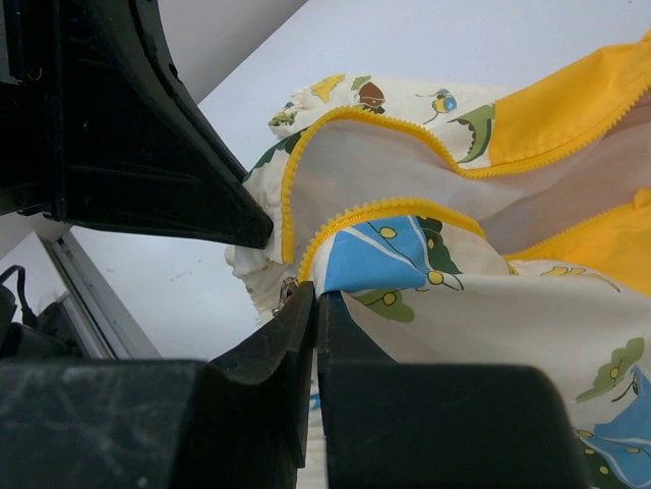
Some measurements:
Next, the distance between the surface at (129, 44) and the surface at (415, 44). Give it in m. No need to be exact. approx. 0.44 meters
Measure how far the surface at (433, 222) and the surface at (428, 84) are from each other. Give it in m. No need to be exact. approx. 0.31 meters
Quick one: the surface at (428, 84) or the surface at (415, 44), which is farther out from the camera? the surface at (415, 44)
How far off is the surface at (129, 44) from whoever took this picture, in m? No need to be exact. approx. 0.14 meters
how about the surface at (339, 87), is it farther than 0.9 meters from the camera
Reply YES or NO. NO
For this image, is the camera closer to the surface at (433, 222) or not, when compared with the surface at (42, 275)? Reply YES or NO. YES
